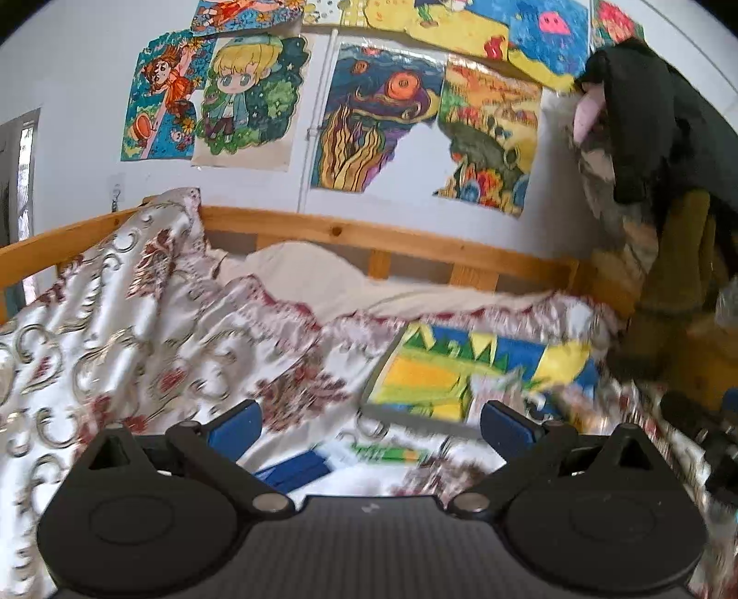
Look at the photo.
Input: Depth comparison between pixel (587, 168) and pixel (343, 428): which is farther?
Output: pixel (587, 168)
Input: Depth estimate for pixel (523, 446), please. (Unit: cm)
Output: The camera is 9.3 cm from pixel (523, 446).
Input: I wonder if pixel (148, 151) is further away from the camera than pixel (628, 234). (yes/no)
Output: yes
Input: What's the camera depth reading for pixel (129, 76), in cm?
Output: It's about 62.0 cm away.
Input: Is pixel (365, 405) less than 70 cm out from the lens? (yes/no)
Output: yes
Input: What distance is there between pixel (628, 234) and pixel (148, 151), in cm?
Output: Straight line: 114.2 cm.
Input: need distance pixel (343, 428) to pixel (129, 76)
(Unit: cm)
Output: It's about 104.0 cm.
